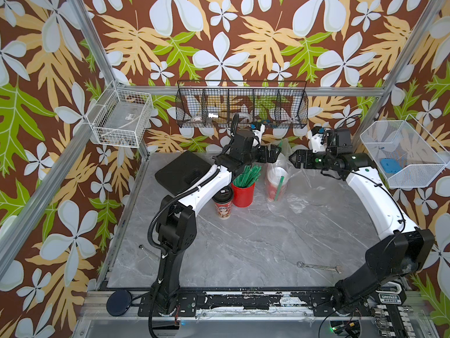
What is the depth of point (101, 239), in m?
0.869
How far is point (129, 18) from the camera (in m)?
0.750
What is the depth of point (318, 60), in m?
0.862
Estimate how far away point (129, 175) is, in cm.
110.7
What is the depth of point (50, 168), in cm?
61.9
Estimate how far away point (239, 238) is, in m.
0.917
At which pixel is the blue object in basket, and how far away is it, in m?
(391, 165), 0.815 m
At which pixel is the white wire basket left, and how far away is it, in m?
(118, 117), 0.880 m
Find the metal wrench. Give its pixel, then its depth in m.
(300, 264), 0.849 m
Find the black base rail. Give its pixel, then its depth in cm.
(196, 302), 75.9 cm
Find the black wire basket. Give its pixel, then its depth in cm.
(214, 103), 101.1 cm
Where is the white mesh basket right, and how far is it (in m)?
(404, 155), 0.852 m
